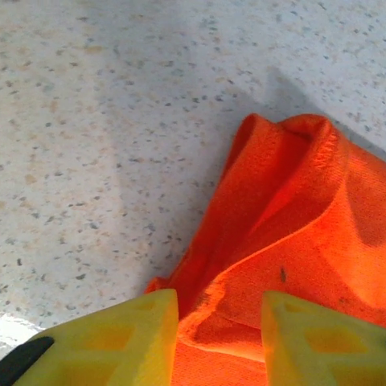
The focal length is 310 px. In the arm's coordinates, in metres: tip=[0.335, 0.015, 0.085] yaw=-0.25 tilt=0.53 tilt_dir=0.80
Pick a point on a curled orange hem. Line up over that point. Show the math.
Curled orange hem: at (295, 217)
Going straight down, the gripper lands at: (186, 263)
Offset right in the image ≈ 0.047 m
Offset up in the image ≈ 0.022 m
Image right, in the arm's axes = (cos(yaw), sin(yaw)) = (cos(-0.25), sin(-0.25)) = (0.969, -0.247)
Image up, in the arm's axes = (-sin(yaw), cos(yaw)) = (0.247, 0.969)
Move = offset right * image right + offset up * image up = 0.047 * (0.969, -0.247) + 0.022 * (0.247, 0.969) = (0.051, 0.010) m
New position = tip + move = (0.335, 0.015) + (0.051, 0.010) = (0.386, 0.025) m
Distance to move = sqrt(0.051^2 + 0.010^2) = 0.052 m
Lined up before moving (within 0.02 m)? 0.052 >= 0.02, so no
